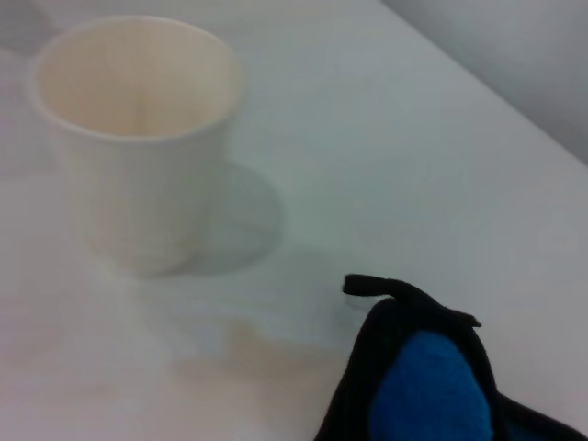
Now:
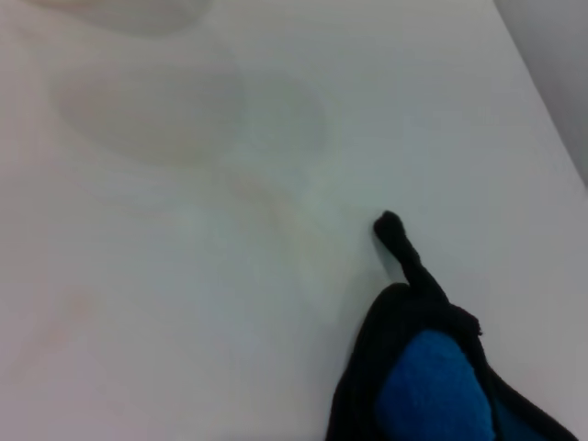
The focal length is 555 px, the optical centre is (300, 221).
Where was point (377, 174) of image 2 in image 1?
[456, 278]
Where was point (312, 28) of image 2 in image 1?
[349, 177]
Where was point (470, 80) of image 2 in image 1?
[499, 160]
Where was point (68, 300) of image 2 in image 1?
out of view
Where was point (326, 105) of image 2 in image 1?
[387, 236]
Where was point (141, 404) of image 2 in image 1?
out of view
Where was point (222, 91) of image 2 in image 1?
[300, 262]
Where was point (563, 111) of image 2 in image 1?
out of view
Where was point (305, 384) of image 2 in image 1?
out of view
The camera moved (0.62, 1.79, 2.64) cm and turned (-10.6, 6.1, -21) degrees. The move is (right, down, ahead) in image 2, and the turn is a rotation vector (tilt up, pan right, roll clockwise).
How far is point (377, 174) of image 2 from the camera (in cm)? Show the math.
Same point in image 1: (456, 278)
Lens distortion: small
Without the rotation = (456, 278) rotated by (10.6, -6.1, 21) degrees = (383, 217)
Disparity in y = 217 - 174 = 43 px
Pixels from centre = 217 - 221 = -4 px
Depth = (focal length · move down - pixels from centre · move ahead) / disparity = (555 · 1.79 - (-4) · 2.64) / 43 = (993.45 - (-10.56)) / 43 = 1004.01 / 43 = 23.3 cm
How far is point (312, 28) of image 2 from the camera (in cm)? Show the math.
Same point in image 1: (349, 177)
Lens distortion: small
Without the rotation = (349, 177) rotated by (10.6, -6.1, 21) degrees = (323, 84)
Disparity in y = 84 - 28 = 56 px
Pixels from centre = 84 - 221 = -137 px
Depth = (focal length · move down - pixels from centre · move ahead) / disparity = (555 · 1.79 - (-137) · 2.64) / 56 = (993.45 - (-361.68)) / 56 = 1355.13 / 56 = 24.2 cm
